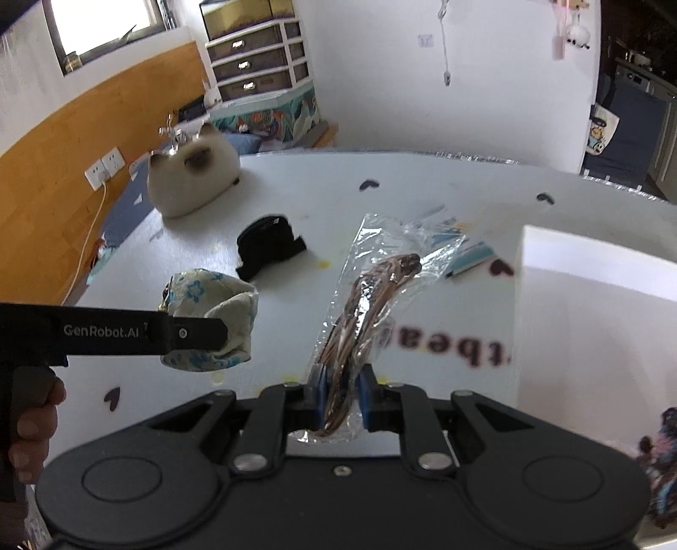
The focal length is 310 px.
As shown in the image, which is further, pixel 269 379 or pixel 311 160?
pixel 311 160

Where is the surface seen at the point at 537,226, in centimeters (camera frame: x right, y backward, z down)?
(23.5, -33.0, -8.3)

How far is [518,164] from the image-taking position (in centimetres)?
42.0

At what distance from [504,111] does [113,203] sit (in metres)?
1.494

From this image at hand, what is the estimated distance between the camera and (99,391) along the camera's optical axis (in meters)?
0.271

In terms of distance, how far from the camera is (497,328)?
0.256 m

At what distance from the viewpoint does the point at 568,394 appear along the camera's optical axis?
0.199 m

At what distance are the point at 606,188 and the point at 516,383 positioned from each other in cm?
40.5

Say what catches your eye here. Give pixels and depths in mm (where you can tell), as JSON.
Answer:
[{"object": "bagged cords", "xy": [372, 296]}, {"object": "white box", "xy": [593, 330], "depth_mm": 227}]

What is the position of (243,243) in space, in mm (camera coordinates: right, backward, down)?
(-111, -326, -54)

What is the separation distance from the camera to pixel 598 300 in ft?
0.803

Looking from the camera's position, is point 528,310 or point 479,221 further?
point 479,221

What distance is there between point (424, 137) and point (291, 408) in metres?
1.316

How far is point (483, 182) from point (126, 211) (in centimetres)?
95.4

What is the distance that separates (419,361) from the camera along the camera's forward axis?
25.0cm

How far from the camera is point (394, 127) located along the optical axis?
1.170 meters

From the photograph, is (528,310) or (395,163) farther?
(395,163)

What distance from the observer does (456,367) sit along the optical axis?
9.48 inches
